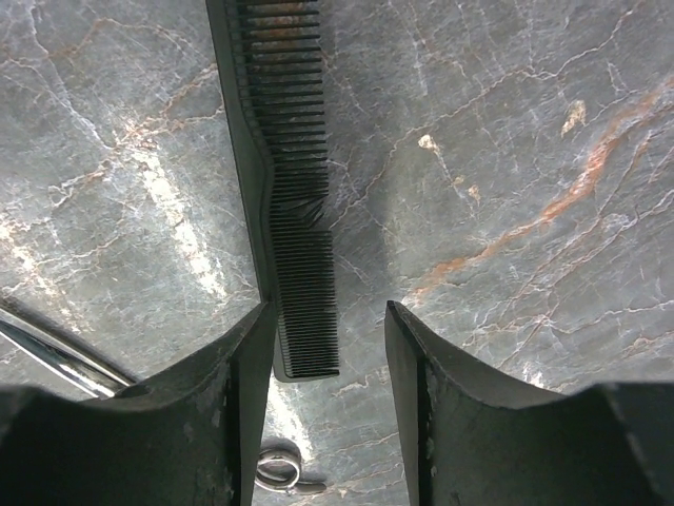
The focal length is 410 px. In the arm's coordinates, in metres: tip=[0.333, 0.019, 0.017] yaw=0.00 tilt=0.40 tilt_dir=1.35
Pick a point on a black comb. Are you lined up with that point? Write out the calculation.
Black comb: pixel (268, 52)
Spot straight below the gripper: (328, 300)
Offset right in the picture: about -0.015 m
Offset up in the picture: about 0.085 m
Picture right, in the arm's axes = (cos(yaw), sin(yaw)) = (cos(0.00), sin(0.00)) = (1.000, 0.000)
Picture up, in the arm's axes = (-sin(yaw), cos(yaw)) = (0.000, 1.000)
Move = offset right * picture right + offset up * picture up = -0.015 * (1.000, 0.000) + 0.085 * (0.000, 1.000) = (-0.015, 0.085) m
Goal = tip + move = (0.333, 0.019) + (-0.015, 0.085) = (0.318, 0.104) m
Distance to move = sqrt((-0.015)^2 + 0.085^2) = 0.086 m
Lined up (within 0.02 m)? 0.086 >= 0.02, so no
